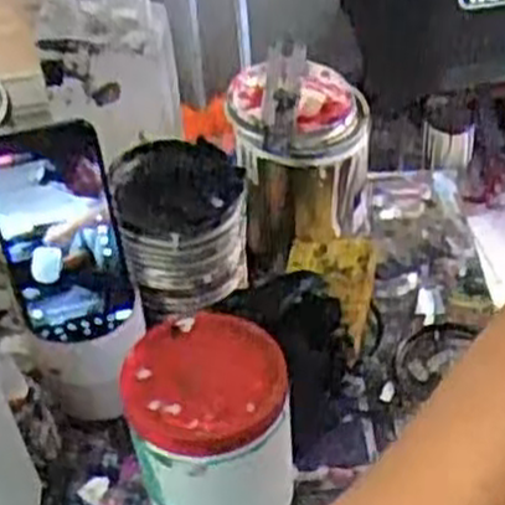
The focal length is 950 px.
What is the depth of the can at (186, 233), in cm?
73.1
